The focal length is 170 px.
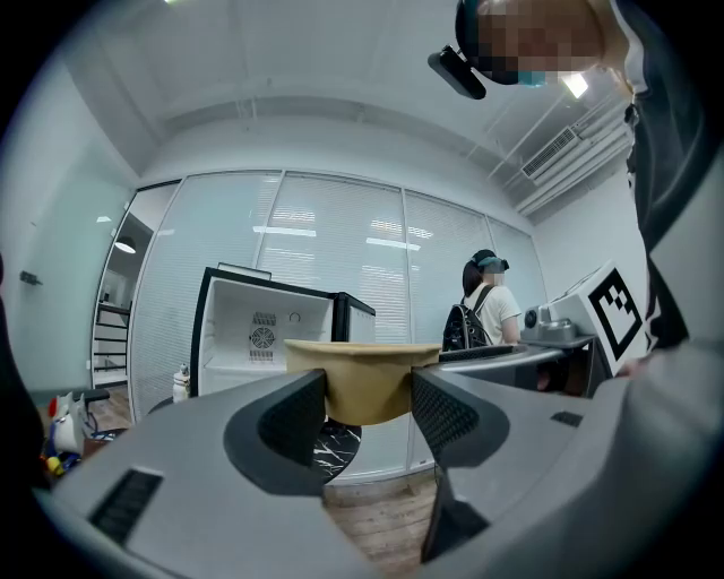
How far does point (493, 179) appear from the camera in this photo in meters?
2.04

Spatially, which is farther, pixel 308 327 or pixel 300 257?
pixel 300 257

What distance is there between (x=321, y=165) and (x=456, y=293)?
5.440 ft

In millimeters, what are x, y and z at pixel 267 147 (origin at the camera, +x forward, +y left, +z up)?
(1288, 978, 1424)

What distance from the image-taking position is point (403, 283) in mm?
1239

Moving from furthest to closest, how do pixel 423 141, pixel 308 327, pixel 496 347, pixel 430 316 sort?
pixel 423 141
pixel 430 316
pixel 308 327
pixel 496 347

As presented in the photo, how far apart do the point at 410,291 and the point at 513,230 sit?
1.96 m

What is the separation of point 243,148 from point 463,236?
241.5cm

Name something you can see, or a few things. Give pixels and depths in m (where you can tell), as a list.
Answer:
- backpack [462, 328]
- small black fridge [266, 328]: 0.603 m
- container [362, 379]: 0.084 m

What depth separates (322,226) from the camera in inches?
47.84

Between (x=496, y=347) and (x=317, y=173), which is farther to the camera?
(x=317, y=173)

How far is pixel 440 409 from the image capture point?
0.06 metres

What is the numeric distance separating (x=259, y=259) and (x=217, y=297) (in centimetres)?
71.5

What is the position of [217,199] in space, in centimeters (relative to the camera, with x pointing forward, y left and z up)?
(106.8, 122.8, 74.7)

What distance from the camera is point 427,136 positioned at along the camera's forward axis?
1.75 m

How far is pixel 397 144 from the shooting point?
5.458ft

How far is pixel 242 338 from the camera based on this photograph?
0.54 meters

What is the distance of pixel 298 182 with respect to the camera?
4.183 feet
